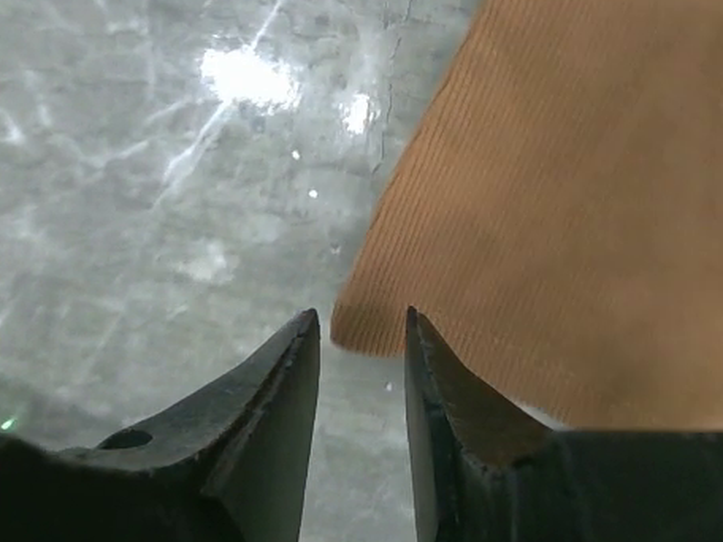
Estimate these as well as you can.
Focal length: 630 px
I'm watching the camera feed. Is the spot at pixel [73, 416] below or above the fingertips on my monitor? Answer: Below.
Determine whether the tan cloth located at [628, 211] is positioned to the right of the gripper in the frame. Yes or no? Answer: Yes.
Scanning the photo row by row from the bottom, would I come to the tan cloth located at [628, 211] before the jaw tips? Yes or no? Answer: No.
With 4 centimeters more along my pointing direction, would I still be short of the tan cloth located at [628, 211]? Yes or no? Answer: No.
